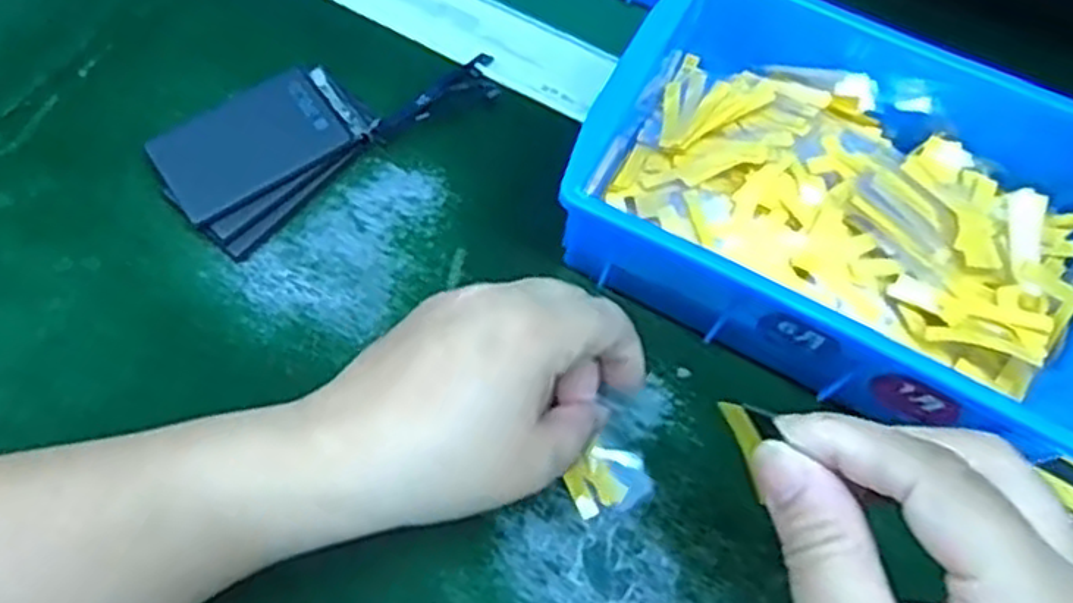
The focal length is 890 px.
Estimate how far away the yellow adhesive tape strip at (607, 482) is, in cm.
33.5
